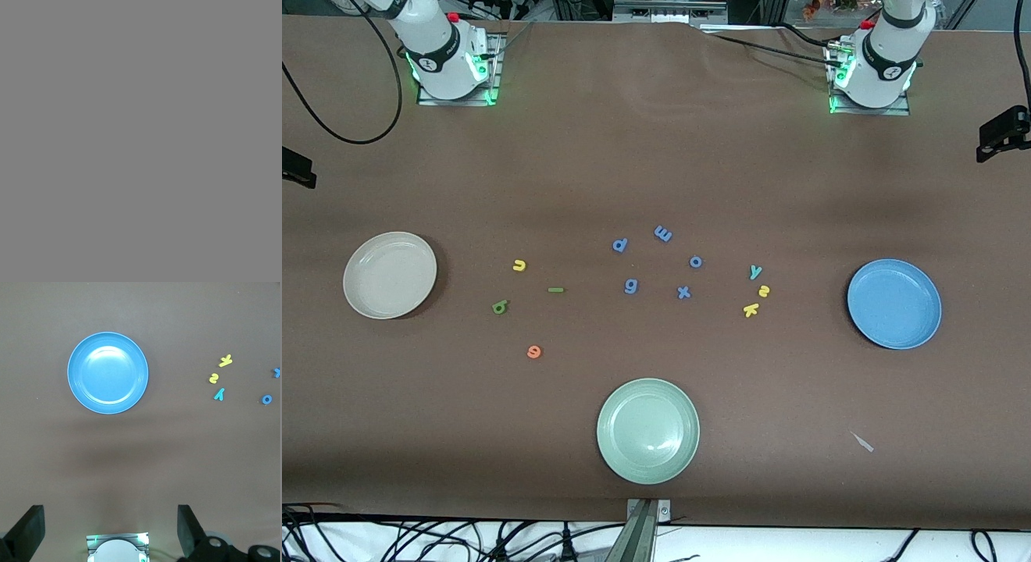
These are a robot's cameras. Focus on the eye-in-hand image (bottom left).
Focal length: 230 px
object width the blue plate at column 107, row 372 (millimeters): 199
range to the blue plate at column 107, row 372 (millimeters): 570
